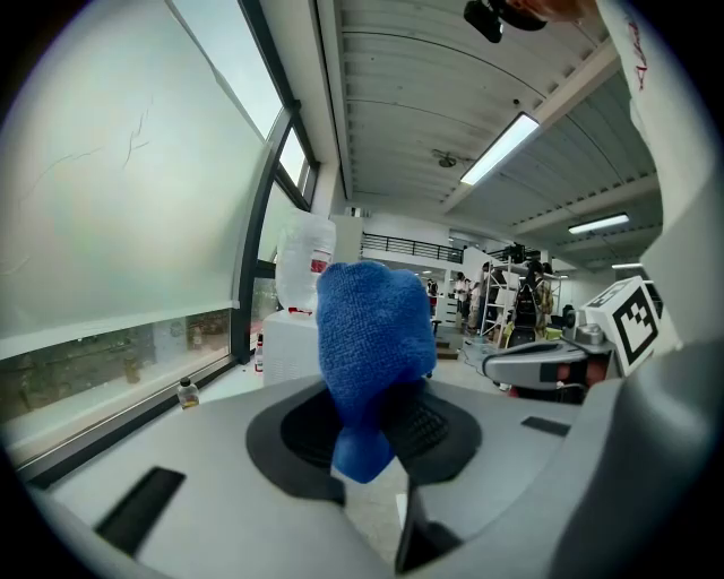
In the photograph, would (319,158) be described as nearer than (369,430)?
No

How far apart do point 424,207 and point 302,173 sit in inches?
97.97

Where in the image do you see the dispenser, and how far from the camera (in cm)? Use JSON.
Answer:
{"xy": [287, 345], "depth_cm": 67.9}

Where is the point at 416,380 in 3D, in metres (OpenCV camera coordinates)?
(0.030, 0.052, 0.087)

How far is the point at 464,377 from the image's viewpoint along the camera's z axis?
6.584ft

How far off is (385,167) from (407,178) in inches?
17.32

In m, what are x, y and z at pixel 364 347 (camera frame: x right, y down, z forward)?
(0.001, 0.028, 0.079)

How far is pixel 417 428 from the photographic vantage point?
6.7cm

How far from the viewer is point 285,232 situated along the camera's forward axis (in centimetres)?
68.8

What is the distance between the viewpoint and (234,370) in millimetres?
903

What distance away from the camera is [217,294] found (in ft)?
2.819

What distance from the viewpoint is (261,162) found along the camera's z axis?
0.976m

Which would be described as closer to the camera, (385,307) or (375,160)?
(385,307)

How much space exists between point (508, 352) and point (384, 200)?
363.1 cm

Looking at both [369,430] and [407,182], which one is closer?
[369,430]

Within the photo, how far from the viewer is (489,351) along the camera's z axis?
2723 mm

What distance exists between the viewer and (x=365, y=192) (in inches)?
124.52

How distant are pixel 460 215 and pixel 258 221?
12.395ft

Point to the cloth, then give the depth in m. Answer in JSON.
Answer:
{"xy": [371, 338], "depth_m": 0.081}
